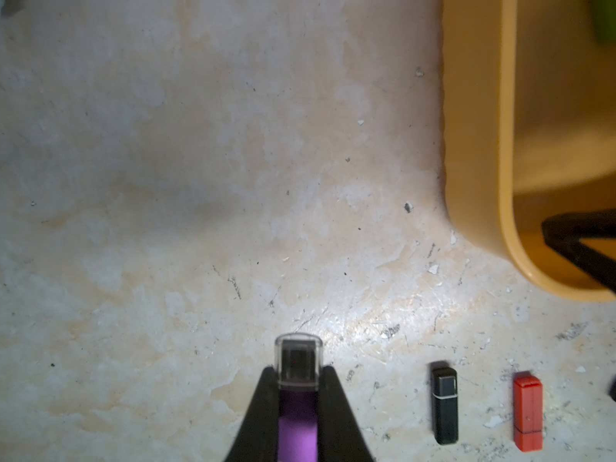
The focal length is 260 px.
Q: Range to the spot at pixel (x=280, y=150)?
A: about 6.7 inches
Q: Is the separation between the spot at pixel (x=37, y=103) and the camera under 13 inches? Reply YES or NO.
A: YES
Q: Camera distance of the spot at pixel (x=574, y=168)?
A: about 6.9 inches
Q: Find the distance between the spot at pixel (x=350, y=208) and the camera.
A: about 7.0 inches
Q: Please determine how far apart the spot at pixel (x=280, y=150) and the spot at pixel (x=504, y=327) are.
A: about 8.0 inches
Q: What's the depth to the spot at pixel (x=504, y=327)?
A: about 7.6 inches
